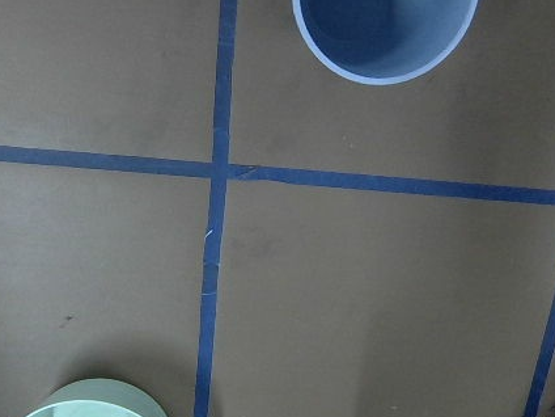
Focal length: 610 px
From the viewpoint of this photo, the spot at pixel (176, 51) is 36.1 cm away.
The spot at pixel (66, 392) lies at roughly 39.6 cm from the camera.
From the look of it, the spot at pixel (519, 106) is 38.0 cm from the camera.
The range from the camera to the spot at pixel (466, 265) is 40.8 cm.
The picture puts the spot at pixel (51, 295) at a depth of 40.1 cm.
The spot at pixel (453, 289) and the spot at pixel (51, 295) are 27.0 cm apart.
